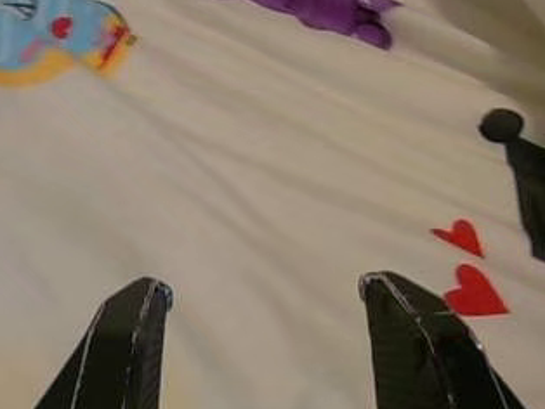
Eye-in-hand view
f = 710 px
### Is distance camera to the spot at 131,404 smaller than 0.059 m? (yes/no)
no

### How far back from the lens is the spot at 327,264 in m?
~0.287 m

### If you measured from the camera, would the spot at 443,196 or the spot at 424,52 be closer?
the spot at 443,196

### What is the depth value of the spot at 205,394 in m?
~0.229 m

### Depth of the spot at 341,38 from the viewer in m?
~0.410 m

